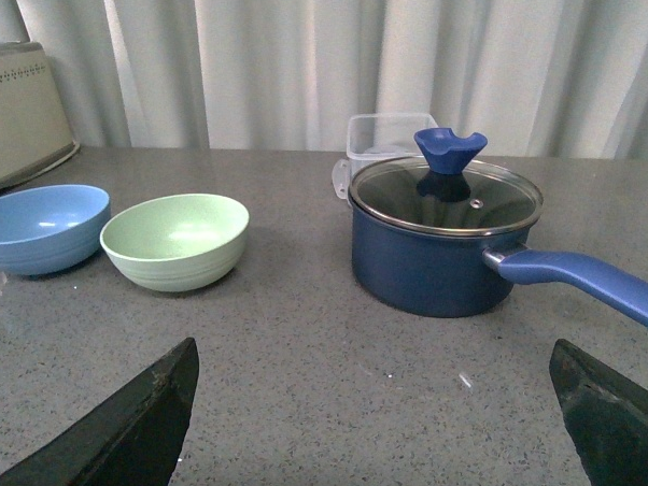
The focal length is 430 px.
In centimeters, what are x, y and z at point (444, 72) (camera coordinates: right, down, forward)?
(19.6, -27.8, 70.0)

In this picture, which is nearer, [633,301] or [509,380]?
[633,301]

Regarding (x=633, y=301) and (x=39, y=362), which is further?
(x=39, y=362)

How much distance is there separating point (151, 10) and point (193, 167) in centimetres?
25.1

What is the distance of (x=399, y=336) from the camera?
0.349m

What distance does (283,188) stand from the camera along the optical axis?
24.77 inches

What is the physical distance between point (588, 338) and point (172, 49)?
0.728 m

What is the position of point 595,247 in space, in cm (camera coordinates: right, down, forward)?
(30.4, 0.5, 47.1)

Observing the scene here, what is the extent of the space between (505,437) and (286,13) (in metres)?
0.658

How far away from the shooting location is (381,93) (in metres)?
0.714

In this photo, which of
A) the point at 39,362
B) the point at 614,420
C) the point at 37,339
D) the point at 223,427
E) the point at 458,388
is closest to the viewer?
the point at 614,420

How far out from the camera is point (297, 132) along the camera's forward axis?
0.771 m

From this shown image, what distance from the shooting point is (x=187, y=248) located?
45.8 cm

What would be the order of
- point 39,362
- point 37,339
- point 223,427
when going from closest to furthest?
point 223,427 → point 39,362 → point 37,339

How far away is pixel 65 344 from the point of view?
344 mm

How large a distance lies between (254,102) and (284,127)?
0.218 ft

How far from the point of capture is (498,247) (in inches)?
12.69

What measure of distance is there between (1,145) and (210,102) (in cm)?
31.0

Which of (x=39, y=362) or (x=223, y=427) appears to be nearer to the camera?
(x=223, y=427)

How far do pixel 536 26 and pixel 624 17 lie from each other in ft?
0.447

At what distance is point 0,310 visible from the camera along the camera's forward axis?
0.384 m

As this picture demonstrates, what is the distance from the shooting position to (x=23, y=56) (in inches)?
25.38

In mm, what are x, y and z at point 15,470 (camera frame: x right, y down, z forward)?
(-45, 33, 62)
